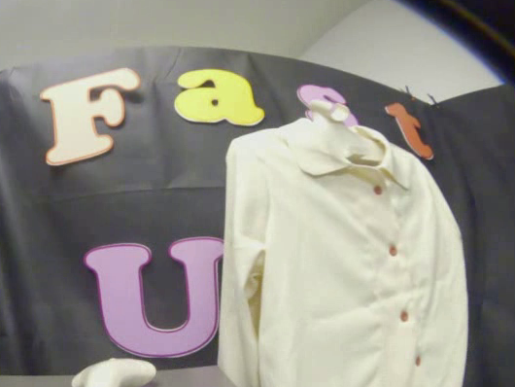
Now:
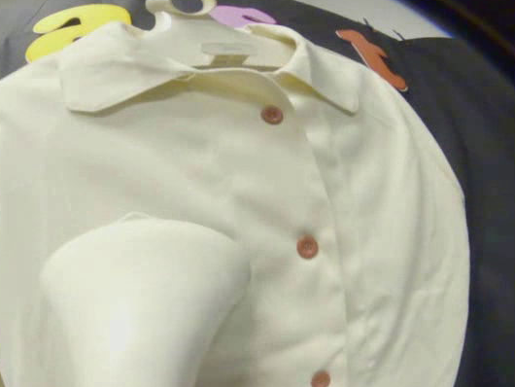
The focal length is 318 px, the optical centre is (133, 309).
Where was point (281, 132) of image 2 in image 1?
[381, 198]
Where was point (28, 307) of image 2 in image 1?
[291, 261]
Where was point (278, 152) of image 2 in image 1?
[381, 207]
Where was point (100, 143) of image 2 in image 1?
[317, 191]
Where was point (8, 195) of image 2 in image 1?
[278, 205]
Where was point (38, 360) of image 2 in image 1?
[294, 288]
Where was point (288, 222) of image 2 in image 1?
[385, 239]
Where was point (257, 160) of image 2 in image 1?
[373, 210]
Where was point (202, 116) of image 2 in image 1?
[353, 187]
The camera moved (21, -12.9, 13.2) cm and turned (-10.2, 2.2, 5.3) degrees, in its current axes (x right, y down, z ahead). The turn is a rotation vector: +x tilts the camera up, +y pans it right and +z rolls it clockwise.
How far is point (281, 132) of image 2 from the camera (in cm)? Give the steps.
In image 1: (381, 198)
Lens distortion: too large to triangulate
Estimated depth ~ 14.3 cm
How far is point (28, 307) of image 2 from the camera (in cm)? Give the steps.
In image 1: (291, 261)
Lens distortion: too large to triangulate
Estimated depth ~ 17.1 cm
